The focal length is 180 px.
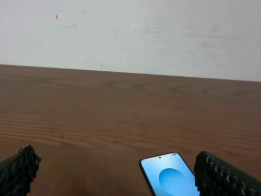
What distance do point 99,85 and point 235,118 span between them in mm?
364

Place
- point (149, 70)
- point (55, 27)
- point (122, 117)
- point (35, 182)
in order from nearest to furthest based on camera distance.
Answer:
point (35, 182)
point (122, 117)
point (55, 27)
point (149, 70)

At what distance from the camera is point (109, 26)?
1.768ft

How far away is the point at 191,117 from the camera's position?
431mm

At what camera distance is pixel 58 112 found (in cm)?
38.8

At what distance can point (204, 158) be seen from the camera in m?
0.095

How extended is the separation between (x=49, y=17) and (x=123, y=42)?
237 mm

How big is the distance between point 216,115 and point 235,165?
0.151 metres

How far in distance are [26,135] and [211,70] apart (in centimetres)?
59.7

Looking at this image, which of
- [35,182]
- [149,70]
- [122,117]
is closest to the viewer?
[35,182]

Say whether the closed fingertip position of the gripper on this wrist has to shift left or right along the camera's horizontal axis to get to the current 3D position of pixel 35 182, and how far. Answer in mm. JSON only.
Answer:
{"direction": "left", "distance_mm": 130}

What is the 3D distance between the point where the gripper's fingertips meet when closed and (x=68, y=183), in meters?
0.199

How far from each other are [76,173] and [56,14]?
0.462 metres

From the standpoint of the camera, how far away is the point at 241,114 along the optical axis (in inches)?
18.39

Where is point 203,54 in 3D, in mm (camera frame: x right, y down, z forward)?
(241, -144, 607)

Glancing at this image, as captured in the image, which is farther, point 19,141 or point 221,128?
point 221,128

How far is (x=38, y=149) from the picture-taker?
0.295 m

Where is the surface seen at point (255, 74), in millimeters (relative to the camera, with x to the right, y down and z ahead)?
(440, -82, 658)

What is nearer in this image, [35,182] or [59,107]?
[35,182]

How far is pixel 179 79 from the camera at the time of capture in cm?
61.8

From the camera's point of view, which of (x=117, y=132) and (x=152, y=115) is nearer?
(x=117, y=132)

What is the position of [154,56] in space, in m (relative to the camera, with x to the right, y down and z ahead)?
(0.077, -0.139, 0.597)

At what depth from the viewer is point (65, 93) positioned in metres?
0.464

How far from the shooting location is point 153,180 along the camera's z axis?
0.873 ft

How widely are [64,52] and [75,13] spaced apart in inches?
5.07

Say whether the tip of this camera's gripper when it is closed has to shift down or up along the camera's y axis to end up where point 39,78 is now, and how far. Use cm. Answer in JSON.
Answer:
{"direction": "up", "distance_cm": 9.3}

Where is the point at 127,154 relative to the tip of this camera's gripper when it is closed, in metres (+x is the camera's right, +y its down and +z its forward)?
(0.003, 0.066, 0.216)
